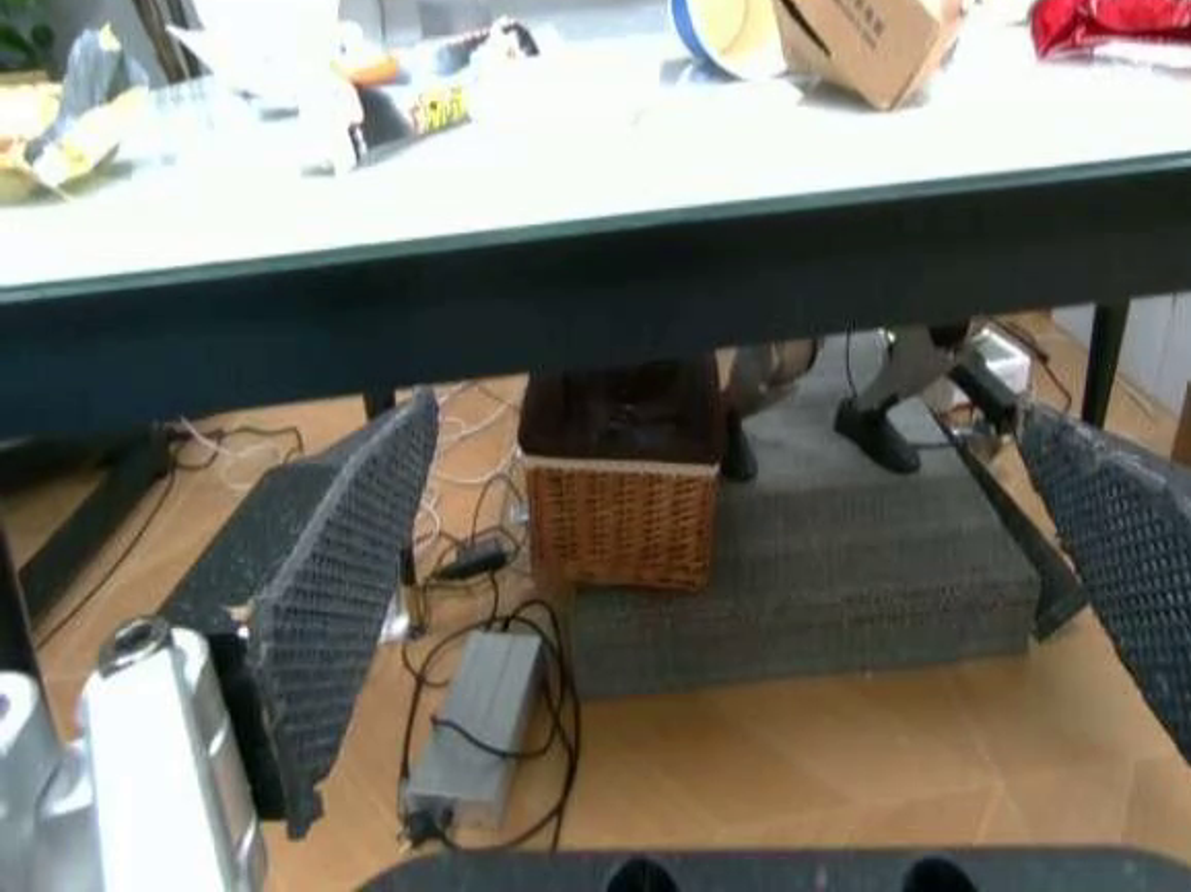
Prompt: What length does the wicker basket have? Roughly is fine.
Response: It's about 12 inches long.

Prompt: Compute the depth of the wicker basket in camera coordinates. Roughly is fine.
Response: 42 inches from the camera.

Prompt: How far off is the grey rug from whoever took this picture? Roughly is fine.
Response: The camera is 45 inches from the grey rug.

